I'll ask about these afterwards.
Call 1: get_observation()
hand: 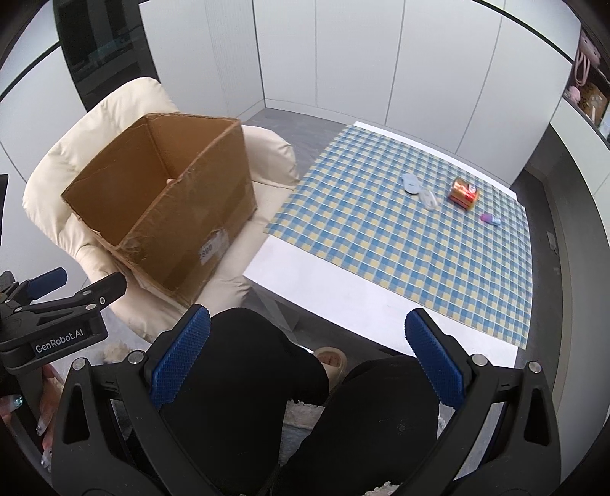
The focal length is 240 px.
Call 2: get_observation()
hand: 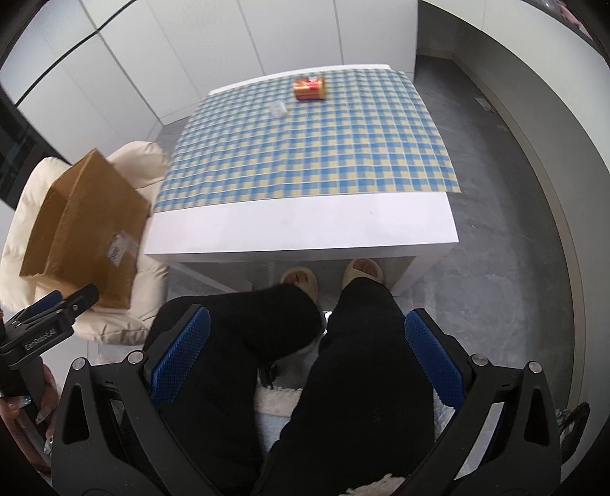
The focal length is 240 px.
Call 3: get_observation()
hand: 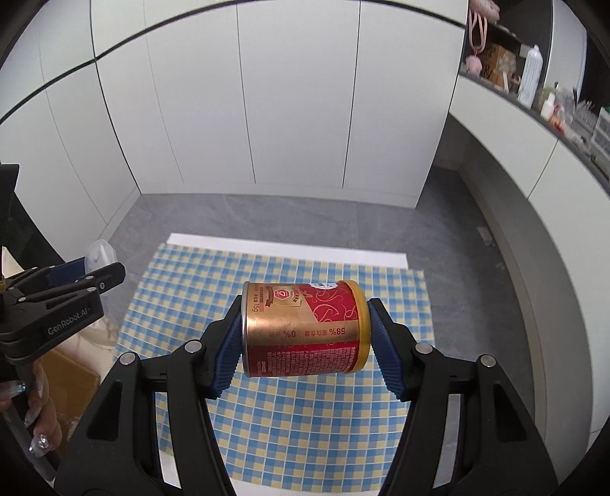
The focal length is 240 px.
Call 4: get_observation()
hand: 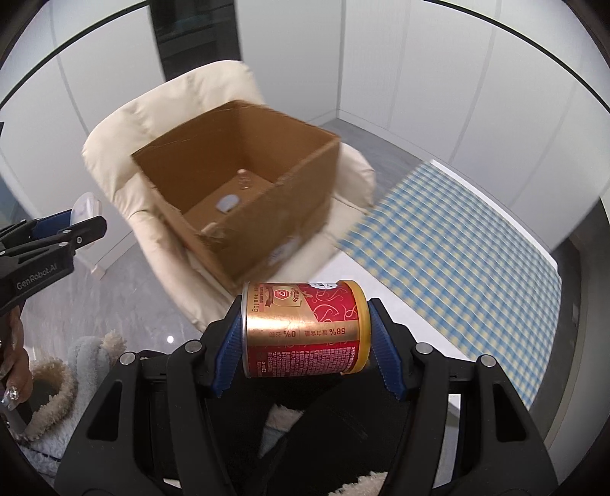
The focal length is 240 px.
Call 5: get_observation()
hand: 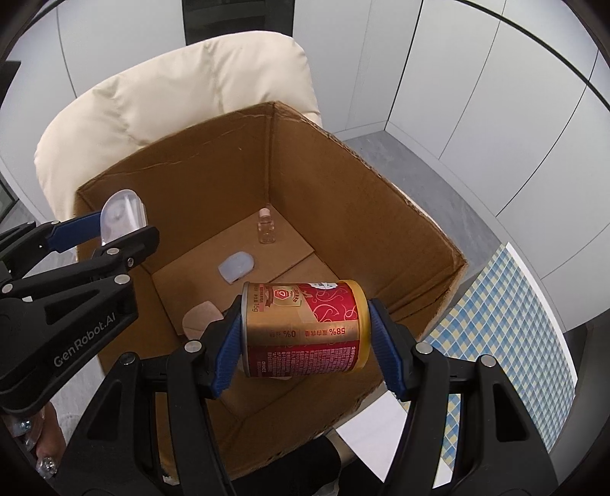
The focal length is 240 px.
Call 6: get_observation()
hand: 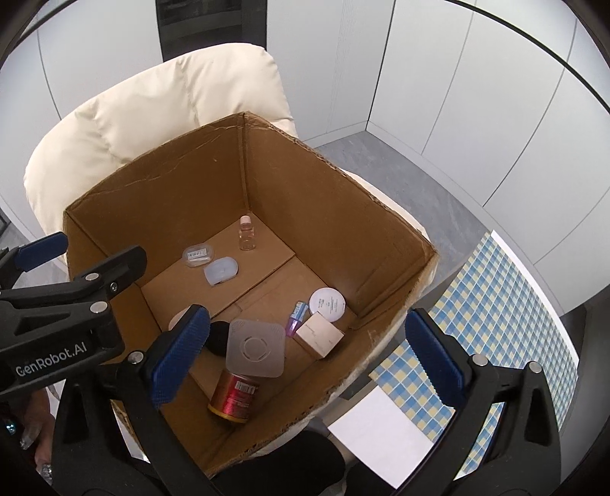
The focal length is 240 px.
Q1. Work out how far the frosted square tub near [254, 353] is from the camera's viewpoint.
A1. Estimated at 11.4 inches.

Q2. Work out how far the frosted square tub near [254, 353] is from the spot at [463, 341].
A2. It comes to 13.1 inches.

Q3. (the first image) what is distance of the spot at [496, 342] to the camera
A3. Roughly 11.9 inches.

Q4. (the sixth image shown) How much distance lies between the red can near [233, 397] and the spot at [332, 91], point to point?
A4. approx 49.6 inches

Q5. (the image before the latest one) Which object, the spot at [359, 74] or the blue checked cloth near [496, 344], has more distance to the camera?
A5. Looks like the spot at [359, 74].

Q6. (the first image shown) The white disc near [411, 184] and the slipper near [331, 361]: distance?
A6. It's about 22.7 inches.

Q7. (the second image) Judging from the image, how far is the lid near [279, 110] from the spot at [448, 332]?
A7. Looks like 31.9 inches.

